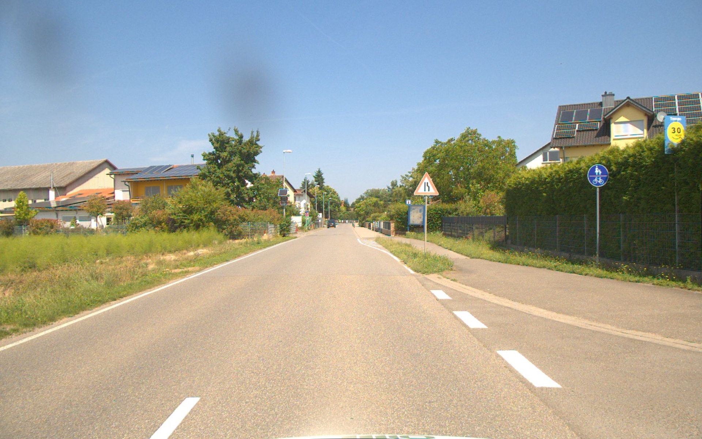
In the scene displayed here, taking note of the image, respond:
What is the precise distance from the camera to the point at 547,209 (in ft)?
72.4

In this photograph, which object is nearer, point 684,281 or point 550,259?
point 684,281

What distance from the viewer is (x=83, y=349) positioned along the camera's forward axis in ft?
24.1

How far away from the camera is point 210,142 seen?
55527mm

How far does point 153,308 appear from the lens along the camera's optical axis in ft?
34.7

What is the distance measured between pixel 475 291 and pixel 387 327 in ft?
16.2

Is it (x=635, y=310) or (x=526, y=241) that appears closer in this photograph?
(x=635, y=310)

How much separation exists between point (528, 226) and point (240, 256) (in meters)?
12.3

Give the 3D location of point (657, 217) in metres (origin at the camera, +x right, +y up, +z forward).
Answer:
(7.43, -0.04, 14.58)

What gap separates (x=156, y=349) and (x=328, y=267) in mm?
11323

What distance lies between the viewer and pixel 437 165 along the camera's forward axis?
55232 mm

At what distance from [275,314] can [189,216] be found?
1538 inches

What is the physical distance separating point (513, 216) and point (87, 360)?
75.2 ft

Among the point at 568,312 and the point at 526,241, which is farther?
the point at 526,241

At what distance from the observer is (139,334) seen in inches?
319

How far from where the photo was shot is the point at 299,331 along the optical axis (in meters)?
8.17

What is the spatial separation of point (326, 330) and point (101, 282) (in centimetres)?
890

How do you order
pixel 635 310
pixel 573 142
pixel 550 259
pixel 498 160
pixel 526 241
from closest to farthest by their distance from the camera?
pixel 635 310, pixel 550 259, pixel 526 241, pixel 573 142, pixel 498 160

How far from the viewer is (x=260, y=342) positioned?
736cm

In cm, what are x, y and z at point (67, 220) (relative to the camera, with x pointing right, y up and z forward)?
(-3174, -48, 6471)

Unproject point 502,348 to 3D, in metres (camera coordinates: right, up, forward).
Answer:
(1.77, -1.52, 7.15)

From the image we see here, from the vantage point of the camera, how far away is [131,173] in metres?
70.3

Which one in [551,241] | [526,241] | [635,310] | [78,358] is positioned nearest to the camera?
[78,358]
